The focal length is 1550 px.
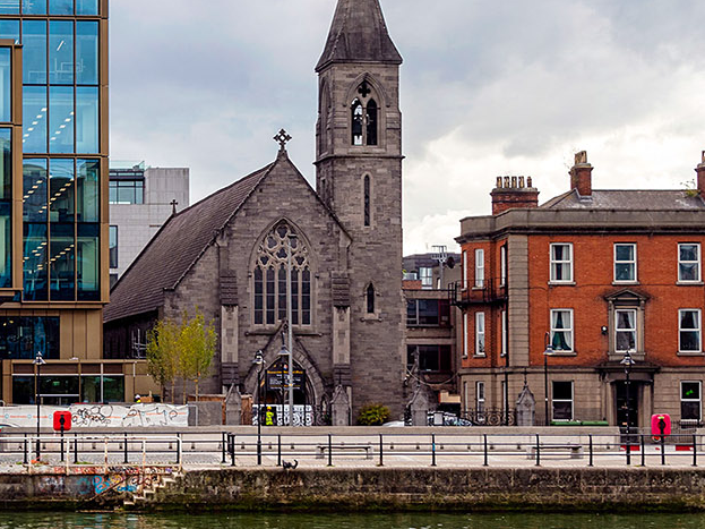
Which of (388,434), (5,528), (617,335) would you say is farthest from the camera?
(617,335)

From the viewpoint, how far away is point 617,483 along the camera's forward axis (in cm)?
4985

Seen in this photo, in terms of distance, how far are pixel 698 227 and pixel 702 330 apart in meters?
5.11

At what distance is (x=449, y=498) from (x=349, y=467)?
3.39 metres

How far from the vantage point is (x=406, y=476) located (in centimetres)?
4901

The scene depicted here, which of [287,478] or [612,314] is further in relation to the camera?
[612,314]

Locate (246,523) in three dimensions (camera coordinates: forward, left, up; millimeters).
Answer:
(46091, 3160, -7650)

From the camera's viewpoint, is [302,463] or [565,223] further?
[565,223]

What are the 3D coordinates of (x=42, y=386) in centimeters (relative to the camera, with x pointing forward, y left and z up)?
(7874, 1586, -628)

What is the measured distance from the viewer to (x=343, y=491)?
160 feet

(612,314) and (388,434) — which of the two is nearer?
(388,434)

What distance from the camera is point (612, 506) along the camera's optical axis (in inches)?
1944

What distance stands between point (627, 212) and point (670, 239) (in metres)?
2.62

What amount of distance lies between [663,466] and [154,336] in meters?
33.3

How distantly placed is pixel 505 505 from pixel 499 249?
105 ft

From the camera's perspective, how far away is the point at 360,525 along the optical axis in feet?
152

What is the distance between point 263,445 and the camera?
5756 centimetres

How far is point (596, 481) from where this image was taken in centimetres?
4979

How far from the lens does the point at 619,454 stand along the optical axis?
56.7 meters

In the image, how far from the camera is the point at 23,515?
46.7 m

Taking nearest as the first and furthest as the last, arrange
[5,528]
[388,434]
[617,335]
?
[5,528]
[388,434]
[617,335]

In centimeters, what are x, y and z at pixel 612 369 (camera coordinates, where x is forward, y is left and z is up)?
(7786, -1270, -513)

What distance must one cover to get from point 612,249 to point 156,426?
2538 cm
